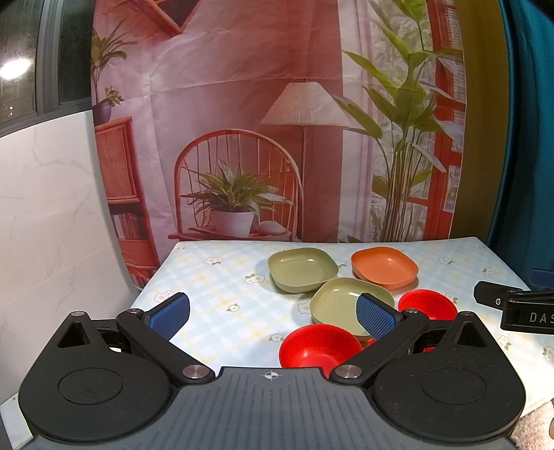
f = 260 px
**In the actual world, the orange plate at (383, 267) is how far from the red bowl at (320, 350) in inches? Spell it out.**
eleven inches

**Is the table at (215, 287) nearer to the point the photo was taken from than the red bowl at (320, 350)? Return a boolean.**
false

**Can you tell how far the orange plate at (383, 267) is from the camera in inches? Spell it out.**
twenty-one inches

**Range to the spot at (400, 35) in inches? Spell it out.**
eighteen inches

